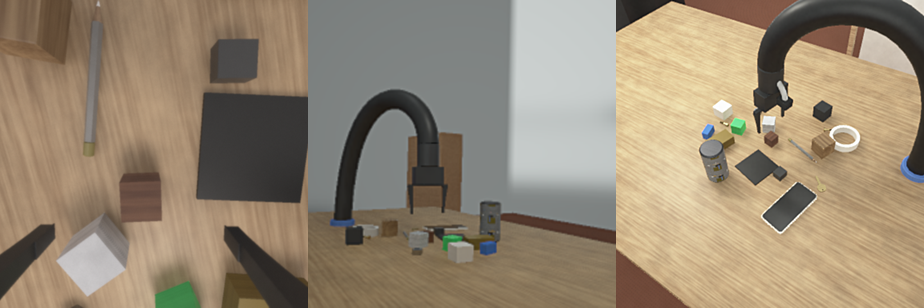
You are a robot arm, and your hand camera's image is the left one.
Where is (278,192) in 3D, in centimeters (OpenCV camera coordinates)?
(11.5, 3.6, 20.3)

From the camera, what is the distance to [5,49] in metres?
0.165

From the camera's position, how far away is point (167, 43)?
0.617 ft

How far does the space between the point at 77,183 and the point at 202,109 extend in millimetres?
133

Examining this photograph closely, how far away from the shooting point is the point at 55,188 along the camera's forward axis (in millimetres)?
202

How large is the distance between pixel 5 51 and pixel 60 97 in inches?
2.05

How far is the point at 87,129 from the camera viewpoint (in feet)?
0.611

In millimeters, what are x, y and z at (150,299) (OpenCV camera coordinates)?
(-4, 146, 219)

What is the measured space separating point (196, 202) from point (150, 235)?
54 mm

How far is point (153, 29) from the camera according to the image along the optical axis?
0.186 meters

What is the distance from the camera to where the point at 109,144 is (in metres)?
0.198

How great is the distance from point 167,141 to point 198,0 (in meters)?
0.121

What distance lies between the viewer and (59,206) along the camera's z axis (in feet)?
0.670

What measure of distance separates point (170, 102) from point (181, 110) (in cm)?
1.2

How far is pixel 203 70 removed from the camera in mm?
192

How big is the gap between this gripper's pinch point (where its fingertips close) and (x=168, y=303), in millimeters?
128

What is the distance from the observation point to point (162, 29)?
18.6 centimetres

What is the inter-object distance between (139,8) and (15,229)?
0.230 meters

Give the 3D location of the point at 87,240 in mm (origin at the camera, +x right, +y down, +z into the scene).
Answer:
(-52, 67, 168)

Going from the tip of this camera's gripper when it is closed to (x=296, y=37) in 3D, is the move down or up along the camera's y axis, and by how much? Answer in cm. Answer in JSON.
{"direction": "up", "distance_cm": 14.3}
